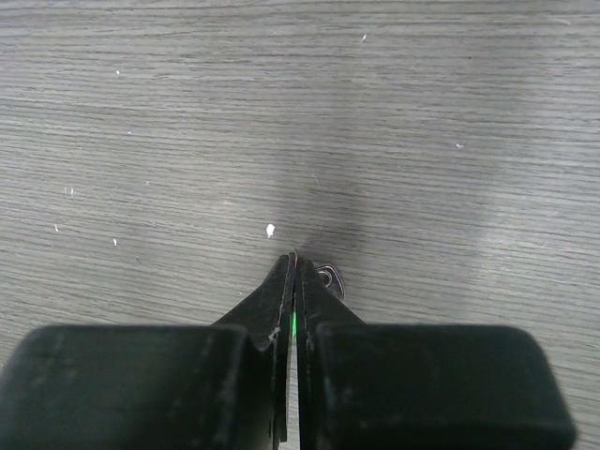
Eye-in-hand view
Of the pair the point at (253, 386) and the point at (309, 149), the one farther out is the point at (309, 149).
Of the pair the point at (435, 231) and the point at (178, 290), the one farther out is the point at (178, 290).
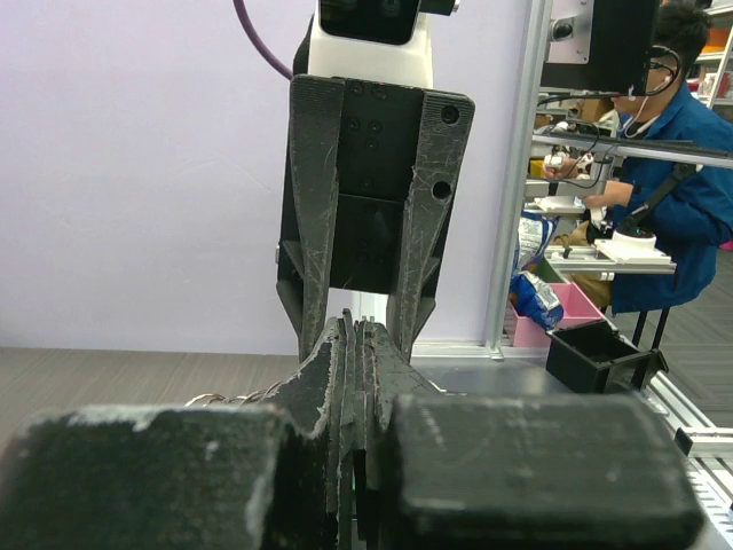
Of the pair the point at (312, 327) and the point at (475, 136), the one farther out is the point at (475, 136).
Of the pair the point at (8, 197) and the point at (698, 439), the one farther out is the point at (8, 197).
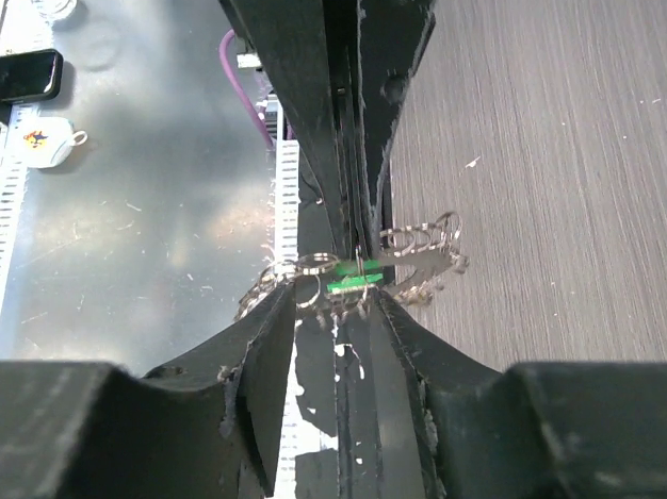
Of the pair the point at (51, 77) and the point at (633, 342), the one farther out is the point at (51, 77).
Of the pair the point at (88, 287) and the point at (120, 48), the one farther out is the point at (120, 48).
